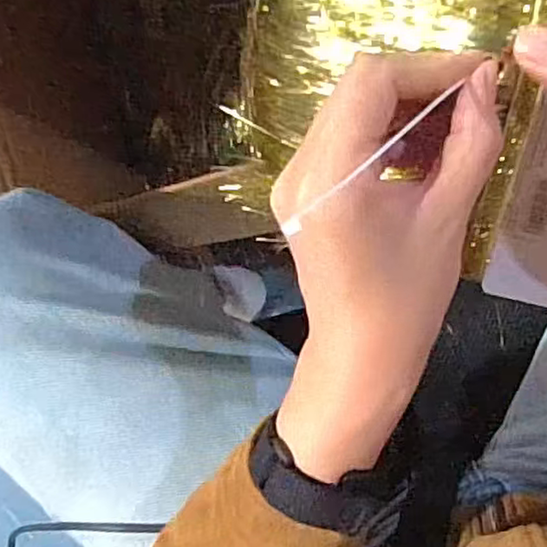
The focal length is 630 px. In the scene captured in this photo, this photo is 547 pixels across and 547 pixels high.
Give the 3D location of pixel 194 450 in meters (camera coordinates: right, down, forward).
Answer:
(-0.048, 0.119, 0.435)

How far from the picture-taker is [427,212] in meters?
0.229

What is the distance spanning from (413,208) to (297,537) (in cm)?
15.3

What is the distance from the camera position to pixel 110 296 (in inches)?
18.11

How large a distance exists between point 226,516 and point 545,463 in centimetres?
24.2

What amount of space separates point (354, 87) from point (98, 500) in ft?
1.088

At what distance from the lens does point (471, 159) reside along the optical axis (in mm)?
227

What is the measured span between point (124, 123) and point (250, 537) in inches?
21.83

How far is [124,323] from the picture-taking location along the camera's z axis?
1.477ft

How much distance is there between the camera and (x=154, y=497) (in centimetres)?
42.7

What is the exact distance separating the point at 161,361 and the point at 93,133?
358 millimetres

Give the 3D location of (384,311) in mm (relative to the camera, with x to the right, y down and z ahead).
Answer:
(43, 15, 235)

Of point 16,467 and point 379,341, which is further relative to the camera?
point 16,467

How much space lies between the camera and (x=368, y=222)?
219 mm

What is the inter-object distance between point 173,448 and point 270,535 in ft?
0.537

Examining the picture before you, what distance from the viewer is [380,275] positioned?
0.747 feet

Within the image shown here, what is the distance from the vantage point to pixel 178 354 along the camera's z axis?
1.474ft

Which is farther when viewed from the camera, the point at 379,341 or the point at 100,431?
the point at 100,431

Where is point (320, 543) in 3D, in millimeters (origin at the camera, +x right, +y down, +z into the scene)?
(22, 120, 273)

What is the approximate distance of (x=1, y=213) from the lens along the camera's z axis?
480mm
